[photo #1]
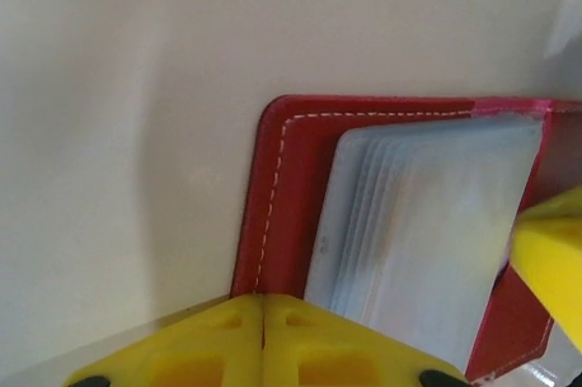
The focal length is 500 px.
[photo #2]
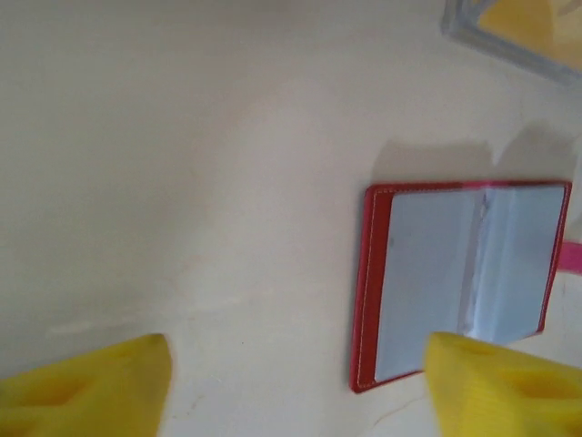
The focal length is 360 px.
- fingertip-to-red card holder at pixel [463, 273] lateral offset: 8.9 cm right
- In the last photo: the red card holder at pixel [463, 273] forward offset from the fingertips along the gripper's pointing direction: 8.7 cm
